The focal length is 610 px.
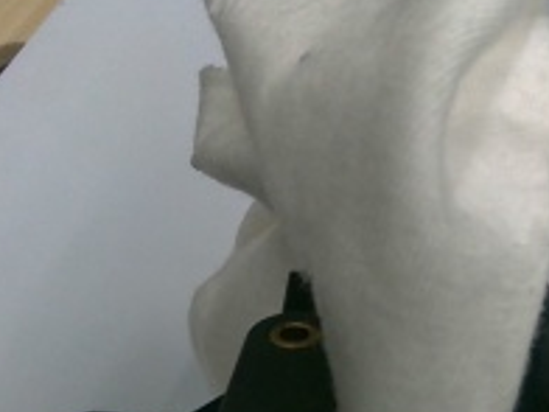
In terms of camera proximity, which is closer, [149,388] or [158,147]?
[149,388]

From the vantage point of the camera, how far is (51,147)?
39.1 cm

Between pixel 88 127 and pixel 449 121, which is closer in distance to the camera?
pixel 449 121

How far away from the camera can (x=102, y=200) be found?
0.375m

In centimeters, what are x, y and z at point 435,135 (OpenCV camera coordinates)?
(1.6, -0.7, 5.8)

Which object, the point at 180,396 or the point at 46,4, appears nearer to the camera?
the point at 180,396

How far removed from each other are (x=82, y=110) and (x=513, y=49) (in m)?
0.374

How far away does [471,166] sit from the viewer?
0.059m

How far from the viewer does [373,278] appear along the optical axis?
0.207 ft

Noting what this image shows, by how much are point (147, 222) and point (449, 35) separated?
322 millimetres

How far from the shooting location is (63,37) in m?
0.428

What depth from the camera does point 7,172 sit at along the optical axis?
383 mm

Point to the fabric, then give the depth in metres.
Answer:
(418, 189), 0.058 metres

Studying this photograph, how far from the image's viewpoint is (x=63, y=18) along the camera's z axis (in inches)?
17.10

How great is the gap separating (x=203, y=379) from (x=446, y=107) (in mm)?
290

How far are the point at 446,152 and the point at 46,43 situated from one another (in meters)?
0.415

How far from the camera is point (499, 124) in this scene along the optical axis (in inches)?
2.36

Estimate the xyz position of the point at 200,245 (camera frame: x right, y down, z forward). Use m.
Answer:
(-0.041, 0.023, 0.360)
